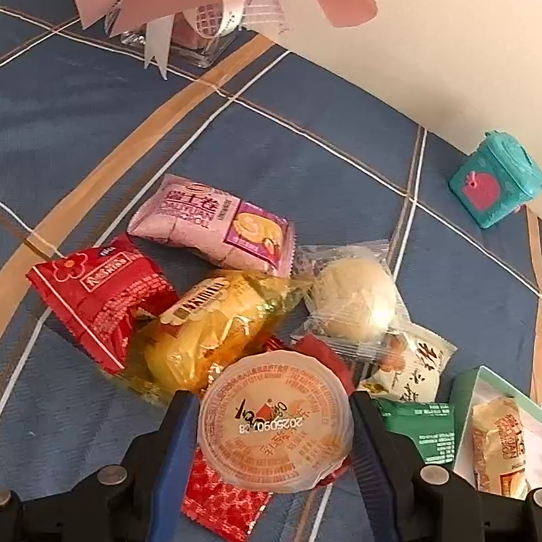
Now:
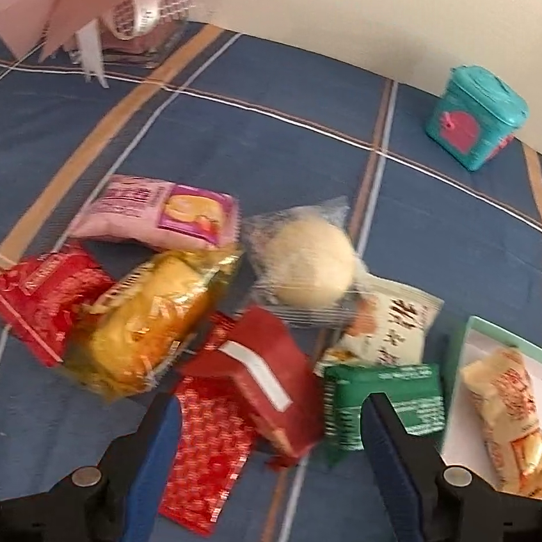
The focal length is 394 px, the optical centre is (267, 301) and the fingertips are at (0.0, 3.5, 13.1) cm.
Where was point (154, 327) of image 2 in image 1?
[223, 345]
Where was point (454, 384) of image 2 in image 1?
[464, 423]
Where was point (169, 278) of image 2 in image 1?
[241, 299]
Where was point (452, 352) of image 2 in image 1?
[460, 395]
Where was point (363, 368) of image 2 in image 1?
[397, 402]
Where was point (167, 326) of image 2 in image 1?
[234, 345]
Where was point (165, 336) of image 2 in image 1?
[230, 354]
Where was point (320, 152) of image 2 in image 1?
[361, 190]
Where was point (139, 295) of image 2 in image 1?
[217, 313]
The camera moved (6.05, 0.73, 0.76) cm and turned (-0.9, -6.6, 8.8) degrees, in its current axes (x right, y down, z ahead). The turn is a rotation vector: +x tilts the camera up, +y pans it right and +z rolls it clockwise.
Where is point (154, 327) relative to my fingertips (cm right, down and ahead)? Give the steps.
In image 1: (223, 345)
Lens distortion: small
With the camera's turn undone = (223, 345) rotated by (0.9, 6.6, -8.8) degrees = (275, 341)
Shift in x = 275 - 154 = 121 px
Pixels from centre = 275 - 267 = 8 px
Depth = (focal length · move right - pixels from centre · move ahead) / shift = (394 · 6.05 - 8 · 0.76) / 121 = (2383.7 - 6.08) / 121 = 2377.62 / 121 = 19.6 cm
Right of the camera ≈ -5.8 cm
Down from the camera ≈ 1.4 cm
From the fingertips = (right, down, depth) - fingertips = (-5.8, 1.4, 19.6) - (0.0, 3.5, 13.1) = (-5.8, -2.1, 6.5) cm
Would closing now pinch that exact spot? no
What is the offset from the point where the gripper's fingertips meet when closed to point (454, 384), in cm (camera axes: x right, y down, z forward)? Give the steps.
In image 1: (464, 423)
Lens distortion: too large to triangulate
Depth by eye ≈ 21.3 cm
Right of the camera ≈ 11.1 cm
Down from the camera ≈ 5.0 cm
From the fingertips = (right, down, depth) - fingertips = (11.1, 5.0, 21.3) - (0.0, 3.5, 13.1) = (11.1, 1.5, 8.2) cm
Would closing now pinch that exact spot? no
